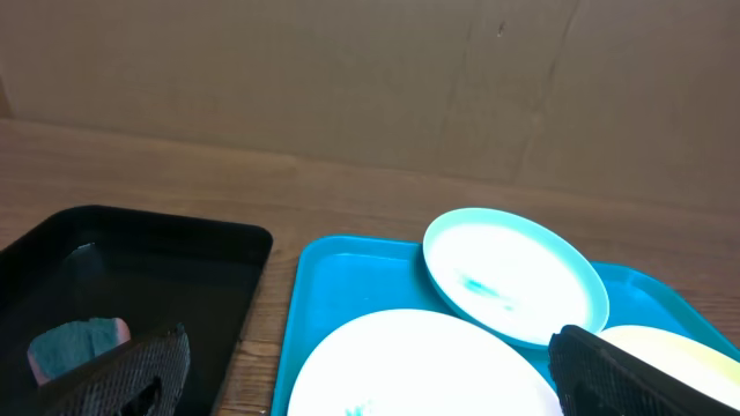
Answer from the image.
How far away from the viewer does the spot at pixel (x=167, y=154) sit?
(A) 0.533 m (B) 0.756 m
A

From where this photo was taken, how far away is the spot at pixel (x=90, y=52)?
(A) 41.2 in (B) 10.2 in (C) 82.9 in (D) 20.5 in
D

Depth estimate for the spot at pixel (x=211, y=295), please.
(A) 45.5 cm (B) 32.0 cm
B

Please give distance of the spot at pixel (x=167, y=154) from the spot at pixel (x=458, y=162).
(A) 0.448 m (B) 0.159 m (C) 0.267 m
A

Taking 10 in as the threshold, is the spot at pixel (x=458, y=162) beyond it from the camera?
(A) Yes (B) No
A

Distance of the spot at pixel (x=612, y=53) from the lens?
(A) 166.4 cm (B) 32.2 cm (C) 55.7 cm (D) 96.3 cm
C

